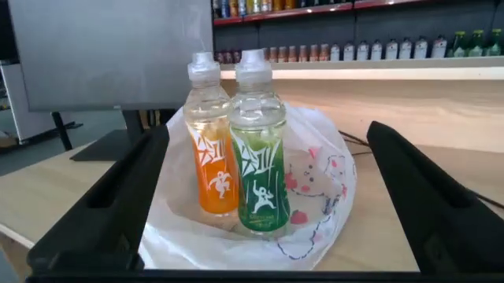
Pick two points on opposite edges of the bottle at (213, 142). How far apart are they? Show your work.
Physical size ~ 21.7 cm
Endpoints: (197, 54), (226, 214)
Apparent size = sqrt((226 - 197)**2 + (214 - 54)**2) = 163 px
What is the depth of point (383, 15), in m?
1.654
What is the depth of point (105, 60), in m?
0.609
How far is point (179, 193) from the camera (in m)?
0.382
